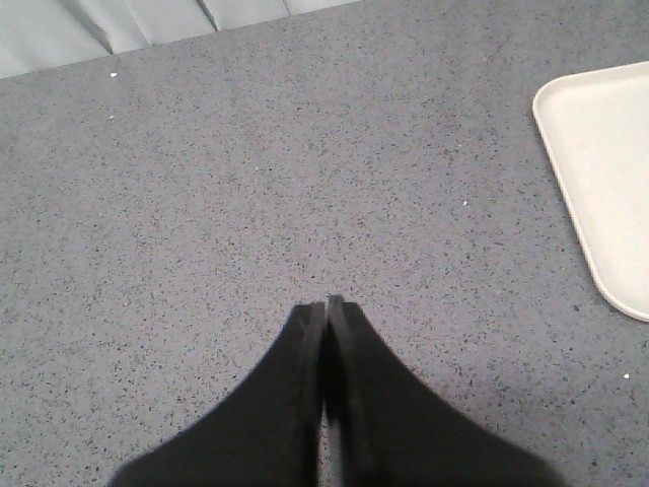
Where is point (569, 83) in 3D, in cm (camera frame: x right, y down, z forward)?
(20.5, -11.5, 42.2)

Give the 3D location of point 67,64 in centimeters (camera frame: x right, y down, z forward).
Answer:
(-32.9, -19.9, 63.9)

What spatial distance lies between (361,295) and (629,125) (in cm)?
24.9

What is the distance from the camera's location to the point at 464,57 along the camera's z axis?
48.3cm

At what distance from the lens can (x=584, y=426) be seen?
287 millimetres

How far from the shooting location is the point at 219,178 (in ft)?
1.529

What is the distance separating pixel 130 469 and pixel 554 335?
1.023 ft

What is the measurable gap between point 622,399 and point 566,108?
0.772ft

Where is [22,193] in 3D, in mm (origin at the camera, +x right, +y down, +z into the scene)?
(-312, -28, 517)

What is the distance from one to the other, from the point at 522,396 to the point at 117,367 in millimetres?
287

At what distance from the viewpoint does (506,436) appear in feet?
0.981

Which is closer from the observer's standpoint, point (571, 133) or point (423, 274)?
point (423, 274)

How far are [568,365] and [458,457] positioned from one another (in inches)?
11.20

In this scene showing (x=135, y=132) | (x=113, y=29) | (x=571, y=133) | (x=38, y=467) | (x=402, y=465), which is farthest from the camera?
(x=113, y=29)

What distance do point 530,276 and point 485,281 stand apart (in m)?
0.030

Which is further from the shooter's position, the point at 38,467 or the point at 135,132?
the point at 135,132

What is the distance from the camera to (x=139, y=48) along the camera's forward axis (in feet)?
2.039

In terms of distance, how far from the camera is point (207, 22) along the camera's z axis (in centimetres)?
59.5

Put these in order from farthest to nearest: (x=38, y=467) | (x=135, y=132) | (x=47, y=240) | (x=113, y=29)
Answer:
(x=113, y=29) > (x=135, y=132) > (x=47, y=240) > (x=38, y=467)

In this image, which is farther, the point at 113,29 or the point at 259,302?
the point at 113,29

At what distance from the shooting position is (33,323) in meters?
0.419

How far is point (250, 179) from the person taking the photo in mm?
456

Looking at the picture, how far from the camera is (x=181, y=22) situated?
59.3 cm
